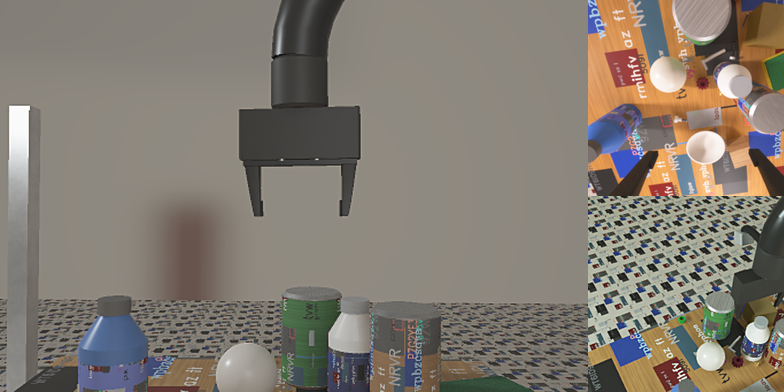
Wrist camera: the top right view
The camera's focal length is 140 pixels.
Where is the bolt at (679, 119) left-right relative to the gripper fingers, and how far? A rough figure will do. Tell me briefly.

From here, 0.05 metres to the left.

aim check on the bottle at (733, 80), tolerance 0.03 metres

No

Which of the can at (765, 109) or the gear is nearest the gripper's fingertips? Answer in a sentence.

It's the can that's closer.

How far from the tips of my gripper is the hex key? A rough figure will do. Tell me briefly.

roughly 0.21 metres

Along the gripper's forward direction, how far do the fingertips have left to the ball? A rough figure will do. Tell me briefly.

0.14 metres in the pointing direction.

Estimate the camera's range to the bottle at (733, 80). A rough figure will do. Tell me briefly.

About 0.20 metres from the camera.

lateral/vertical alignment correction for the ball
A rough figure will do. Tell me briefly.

0.06 metres to the left and 0.05 metres up.

